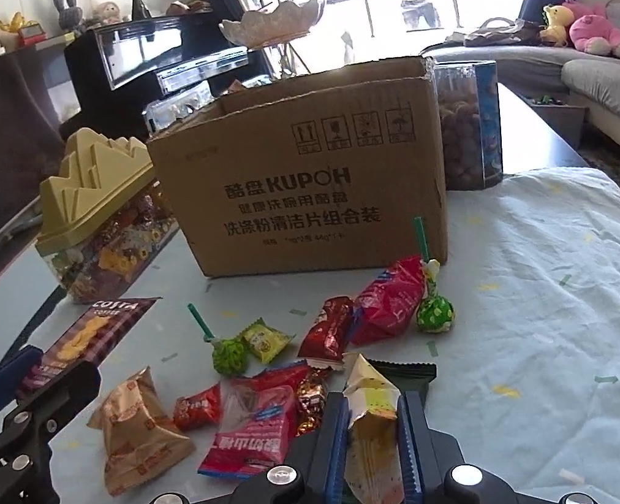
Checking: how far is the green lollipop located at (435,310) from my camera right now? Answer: 22.2 cm
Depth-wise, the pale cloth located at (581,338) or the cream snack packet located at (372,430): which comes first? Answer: the cream snack packet
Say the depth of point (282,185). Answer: 28.2 cm
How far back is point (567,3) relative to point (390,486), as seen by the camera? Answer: 156.2 cm
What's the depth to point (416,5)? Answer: 338.7 cm
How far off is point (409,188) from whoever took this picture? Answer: 25.4 cm
